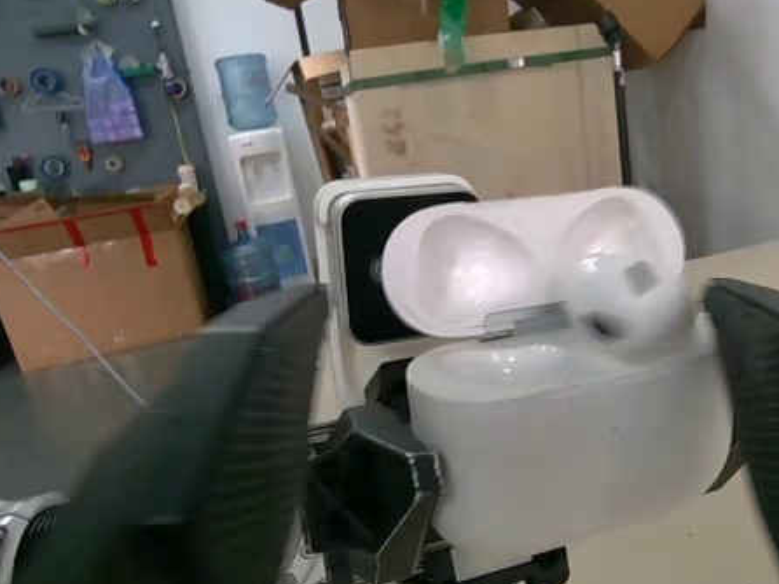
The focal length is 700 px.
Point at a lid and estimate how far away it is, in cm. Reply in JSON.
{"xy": [615, 229], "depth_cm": 11.8}
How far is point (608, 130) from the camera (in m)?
1.113
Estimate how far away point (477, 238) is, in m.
0.122
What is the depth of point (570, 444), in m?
0.104
